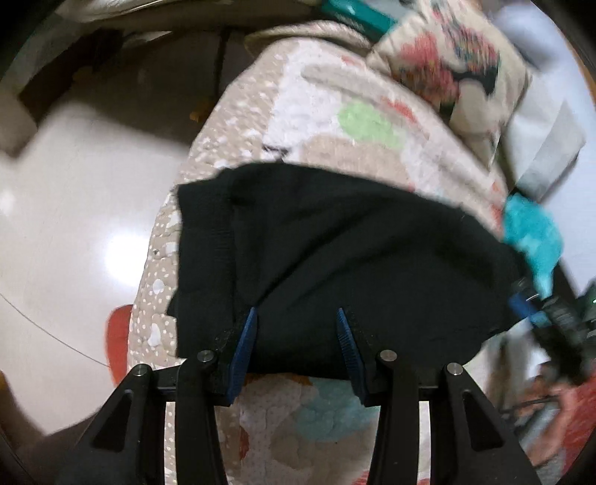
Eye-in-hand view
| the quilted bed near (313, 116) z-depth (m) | 0.200 |
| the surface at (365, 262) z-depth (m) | 0.142 |
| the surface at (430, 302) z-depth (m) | 0.150 |
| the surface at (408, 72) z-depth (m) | 0.284 |
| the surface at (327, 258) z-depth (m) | 0.136 |
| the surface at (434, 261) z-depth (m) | 0.158 |
